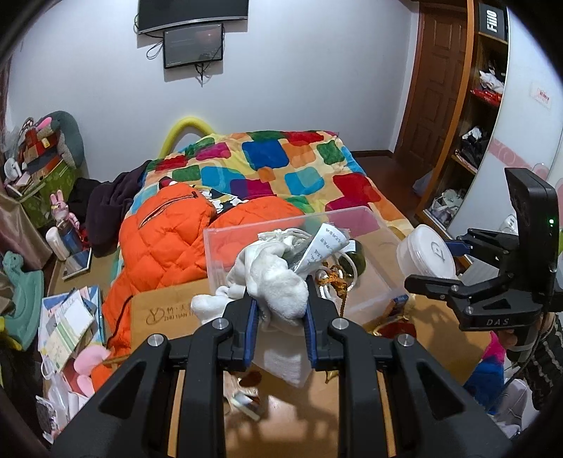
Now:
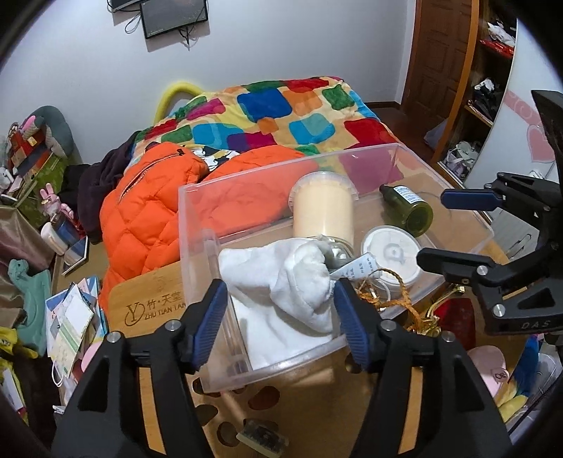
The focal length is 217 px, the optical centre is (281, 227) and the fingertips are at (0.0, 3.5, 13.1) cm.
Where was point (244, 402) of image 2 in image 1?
[236, 381]
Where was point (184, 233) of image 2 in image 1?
[210, 262]
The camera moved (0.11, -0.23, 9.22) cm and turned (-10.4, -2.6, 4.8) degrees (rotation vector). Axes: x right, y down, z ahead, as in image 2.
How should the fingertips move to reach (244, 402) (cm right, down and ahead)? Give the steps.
Match in image 1: (236, 381)
Lens distortion: too large to triangulate
Depth ~ 12.6 cm
Right of the camera ~ -2.9 cm
Down from the camera ~ 13.7 cm
Offset = (right, down, depth) - fingertips = (-2.9, 13.7, 12.6) - (0.0, 3.5, 13.1) = (-2.9, 10.2, -0.5) cm
Would closing now pinch that exact spot? no
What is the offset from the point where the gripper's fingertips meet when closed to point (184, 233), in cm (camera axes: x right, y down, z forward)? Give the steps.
Match in image 1: (210, 262)
Lens distortion: small
With the camera's turn undone = (210, 262) rotated by (10.4, 2.6, -4.8) degrees = (223, 227)
Parallax in x = 223 - 184 = 39 px
Pixels from centre = 223 - 281 = -58 px
Depth = (focal length * move right - pixels from centre * move ahead) / parallax = (217 * 0.11 - (-58) * 9.22) / 39 = (23.87 - (-534.76)) / 39 = 558.63 / 39 = 14.3 cm
Right of the camera ~ -6.9 cm
Down from the camera ~ 0.4 cm
Offset = (right, down, depth) - fingertips = (-6.9, 0.4, 14.3) - (0.0, 3.5, 13.1) = (-6.9, -3.1, 1.2) cm
Would closing now pinch that exact spot? no
